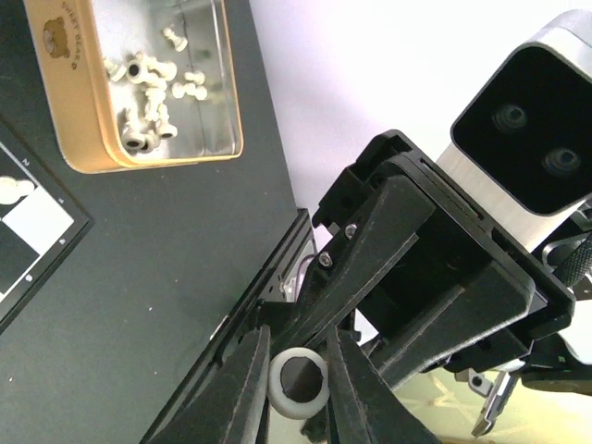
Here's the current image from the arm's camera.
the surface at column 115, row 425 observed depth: 292 millimetres
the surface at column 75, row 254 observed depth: 268 millimetres
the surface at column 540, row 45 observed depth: 86 millimetres
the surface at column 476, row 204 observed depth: 138 millimetres
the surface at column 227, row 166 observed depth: 479 millimetres
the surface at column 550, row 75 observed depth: 90 millimetres
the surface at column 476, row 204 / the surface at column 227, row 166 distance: 384 millimetres
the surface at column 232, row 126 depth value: 403 millimetres
